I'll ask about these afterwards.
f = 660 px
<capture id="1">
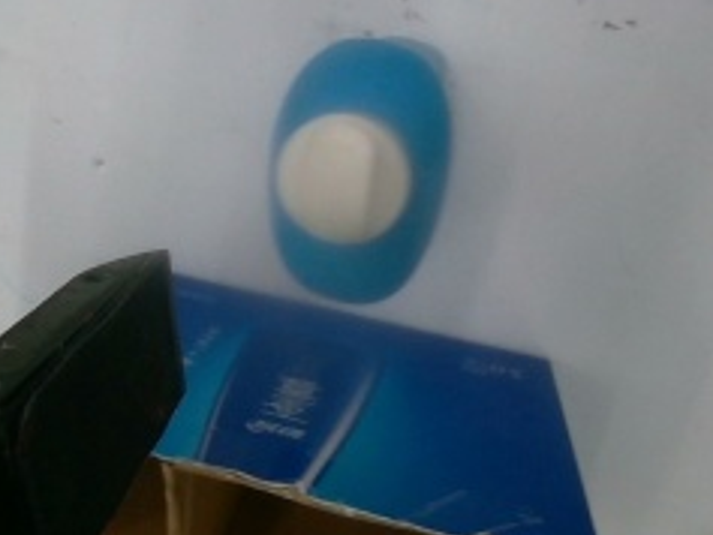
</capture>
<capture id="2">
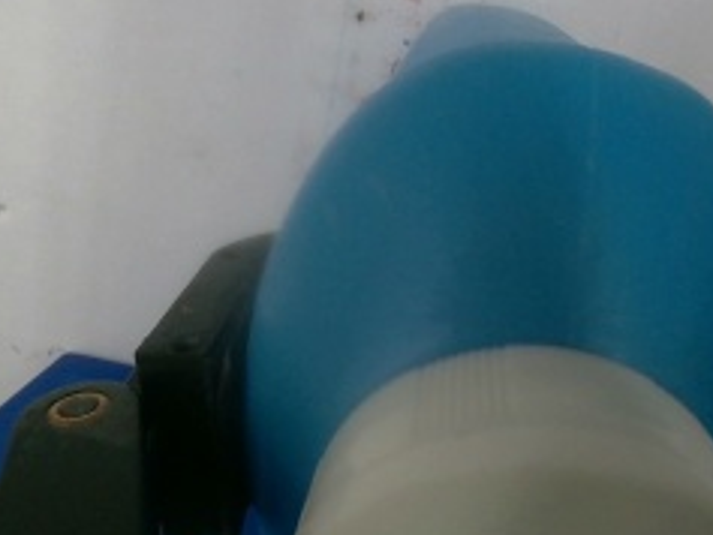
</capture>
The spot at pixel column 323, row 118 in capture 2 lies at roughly 22 centimeters from the camera.
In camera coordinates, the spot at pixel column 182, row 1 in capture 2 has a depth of 21 centimeters.
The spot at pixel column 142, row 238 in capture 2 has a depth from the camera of 24 centimeters.
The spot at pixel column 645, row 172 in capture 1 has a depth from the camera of 33 centimeters.
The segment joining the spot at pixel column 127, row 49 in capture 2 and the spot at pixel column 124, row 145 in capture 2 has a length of 3 centimeters.
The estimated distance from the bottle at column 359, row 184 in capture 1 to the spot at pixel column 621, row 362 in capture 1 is 27 centimeters.
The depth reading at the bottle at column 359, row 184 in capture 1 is 16 centimeters.
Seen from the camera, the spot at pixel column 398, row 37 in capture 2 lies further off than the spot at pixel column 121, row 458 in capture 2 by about 14 centimeters.
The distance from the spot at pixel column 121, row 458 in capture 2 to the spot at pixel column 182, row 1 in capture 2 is 18 centimeters.
